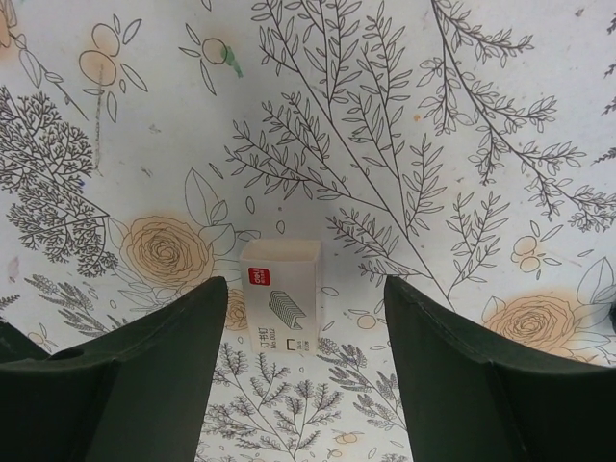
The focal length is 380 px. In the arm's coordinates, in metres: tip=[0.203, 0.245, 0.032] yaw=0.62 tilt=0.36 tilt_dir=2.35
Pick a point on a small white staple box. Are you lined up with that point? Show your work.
Small white staple box: pixel (281, 269)
Where the gripper would land: (305, 280)
Error right in the image ≈ -0.010 m
Error up in the image ≈ 0.006 m
Image right, in the arm's axes = (cos(yaw), sin(yaw)) = (cos(0.62), sin(0.62)) = (0.814, 0.581)
Image up, in the arm's axes = (-sin(yaw), cos(yaw)) = (-0.581, 0.814)
Move = error right · image right + error up · image up = -0.010 · (0.814, 0.581) + 0.006 · (-0.581, 0.814) = (-0.012, -0.001) m
Goal = tip + move = (0.203, 0.245) + (-0.012, -0.001) = (0.191, 0.244) m
Length of the move = √((-0.012)² + (-0.001)²) = 0.012 m
Lined up (within 0.02 m)? 0.012 < 0.02, so yes
